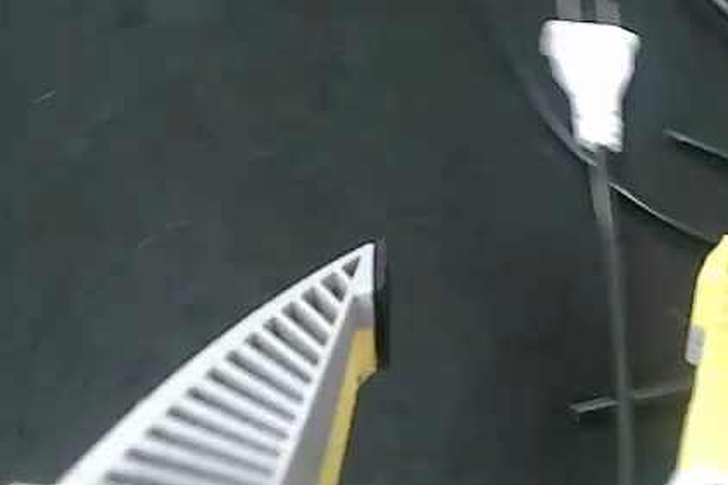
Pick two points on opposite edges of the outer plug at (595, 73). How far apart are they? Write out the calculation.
Actual size ≈ 2.4 cm
Opposite edges: (551, 66), (630, 80)
Size in the image = √((630 − 551)² + (80 − 66)²) = 80 px
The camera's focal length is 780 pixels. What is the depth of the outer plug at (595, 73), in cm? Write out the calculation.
Depth = focal length × actual size ÷ size in the image = 780 × 2.4 ÷ 80 = 23.4 cm
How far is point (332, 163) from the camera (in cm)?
22.4
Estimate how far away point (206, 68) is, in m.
0.23
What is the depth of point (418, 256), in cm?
21.6
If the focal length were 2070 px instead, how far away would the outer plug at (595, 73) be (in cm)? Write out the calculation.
Depth = focal length × actual size ÷ size in the image = 2070 × 2.4 ÷ 80 = 62.1 cm
